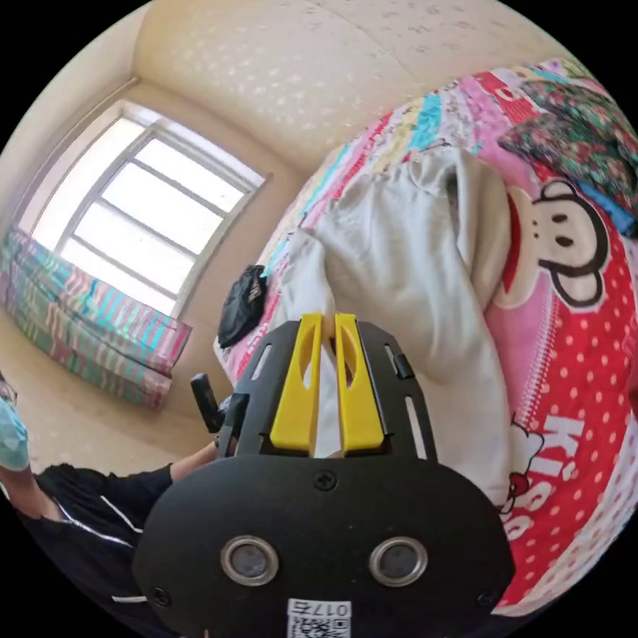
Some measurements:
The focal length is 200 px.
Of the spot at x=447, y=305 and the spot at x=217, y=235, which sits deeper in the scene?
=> spot at x=217, y=235
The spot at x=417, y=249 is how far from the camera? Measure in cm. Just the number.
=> 26.9
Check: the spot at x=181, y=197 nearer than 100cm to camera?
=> No.
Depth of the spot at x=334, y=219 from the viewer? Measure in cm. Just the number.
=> 57.0
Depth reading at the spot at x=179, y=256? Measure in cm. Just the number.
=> 150.7
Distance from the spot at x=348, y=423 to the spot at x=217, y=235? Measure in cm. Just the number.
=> 190.8
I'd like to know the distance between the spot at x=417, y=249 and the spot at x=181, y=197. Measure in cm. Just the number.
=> 210.2
